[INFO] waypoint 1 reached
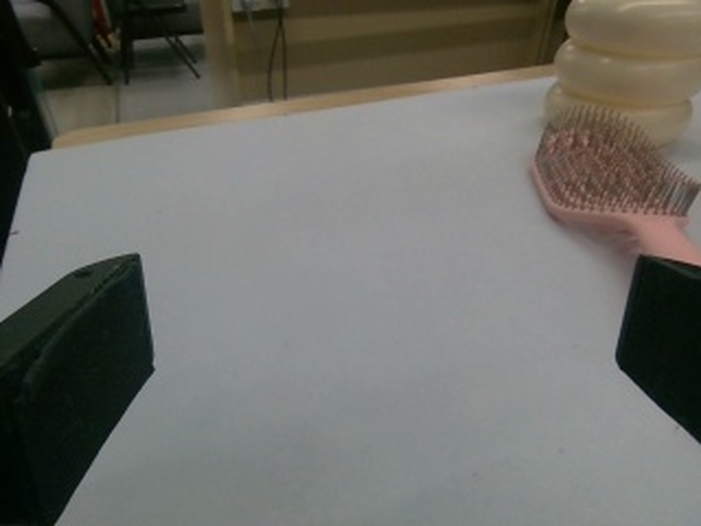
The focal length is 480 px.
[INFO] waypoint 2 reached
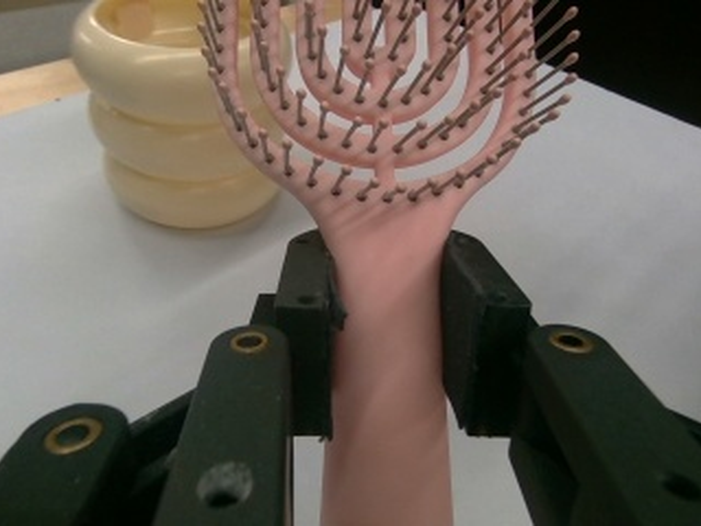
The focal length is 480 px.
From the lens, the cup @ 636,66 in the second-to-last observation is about 32.4 cm away.
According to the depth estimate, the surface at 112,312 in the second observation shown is 22.1 cm from the camera.
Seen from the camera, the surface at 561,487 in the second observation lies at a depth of 6.6 cm.
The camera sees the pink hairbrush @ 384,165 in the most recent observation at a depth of 8.2 cm.
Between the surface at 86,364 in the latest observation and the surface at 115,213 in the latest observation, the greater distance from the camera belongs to the surface at 115,213 in the latest observation.
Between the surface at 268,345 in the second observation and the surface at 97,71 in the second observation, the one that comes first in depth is the surface at 268,345 in the second observation.
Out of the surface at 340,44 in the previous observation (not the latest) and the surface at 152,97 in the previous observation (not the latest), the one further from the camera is the surface at 152,97 in the previous observation (not the latest).
